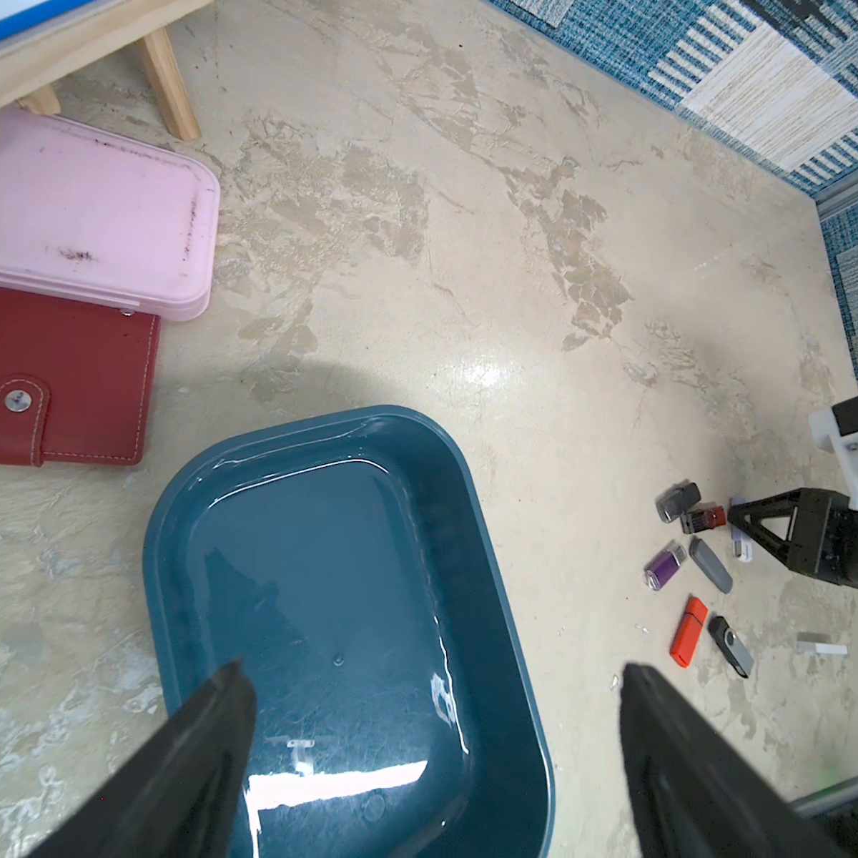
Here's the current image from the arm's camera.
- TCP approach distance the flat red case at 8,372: 14.9 centimetres.
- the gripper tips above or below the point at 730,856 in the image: Above.
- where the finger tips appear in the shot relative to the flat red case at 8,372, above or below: Below.
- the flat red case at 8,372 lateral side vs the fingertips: Left.
